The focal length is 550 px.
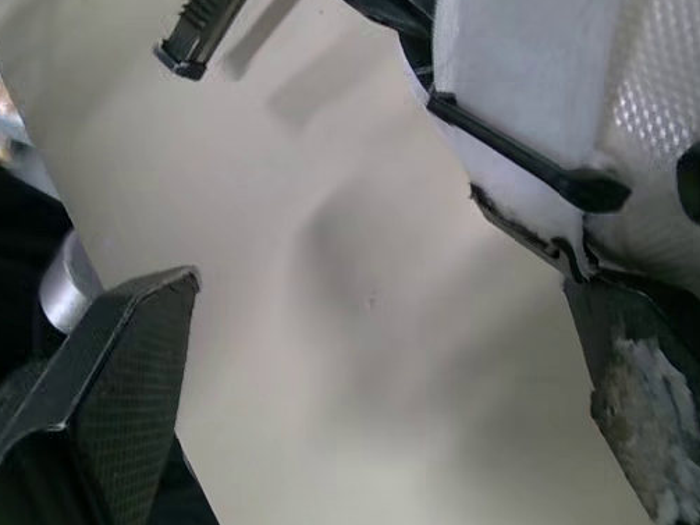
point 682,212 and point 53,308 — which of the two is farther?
point 53,308

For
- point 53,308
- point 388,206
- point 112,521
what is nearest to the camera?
point 112,521

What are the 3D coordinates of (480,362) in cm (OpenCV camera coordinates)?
(3.2, 2.5, 13.4)

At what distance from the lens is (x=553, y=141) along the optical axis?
0.074 m

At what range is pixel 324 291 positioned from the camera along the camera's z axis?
0.526 feet

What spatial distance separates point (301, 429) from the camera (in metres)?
0.154

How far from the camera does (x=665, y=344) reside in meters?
0.068

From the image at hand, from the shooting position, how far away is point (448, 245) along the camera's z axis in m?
0.145

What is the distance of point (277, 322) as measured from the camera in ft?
0.543

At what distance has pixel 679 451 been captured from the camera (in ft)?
0.222

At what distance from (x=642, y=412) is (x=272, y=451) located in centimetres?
10.9

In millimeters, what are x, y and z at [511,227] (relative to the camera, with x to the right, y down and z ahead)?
(28, -6, 96)

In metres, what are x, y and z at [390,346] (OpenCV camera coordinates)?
(0.011, 0.023, 0.147)

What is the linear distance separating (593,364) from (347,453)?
0.080 metres

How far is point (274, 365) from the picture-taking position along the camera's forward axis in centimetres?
16.3

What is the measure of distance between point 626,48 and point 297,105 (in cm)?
13.2

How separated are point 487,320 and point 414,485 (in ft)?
0.146

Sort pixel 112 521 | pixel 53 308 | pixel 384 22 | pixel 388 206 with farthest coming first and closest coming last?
pixel 53 308
pixel 388 206
pixel 384 22
pixel 112 521

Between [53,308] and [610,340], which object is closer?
[610,340]

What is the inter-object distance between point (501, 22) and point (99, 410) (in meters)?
0.072

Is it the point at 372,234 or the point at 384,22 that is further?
the point at 372,234

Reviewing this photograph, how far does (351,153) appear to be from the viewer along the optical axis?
0.167 meters

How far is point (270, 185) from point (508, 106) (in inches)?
4.45
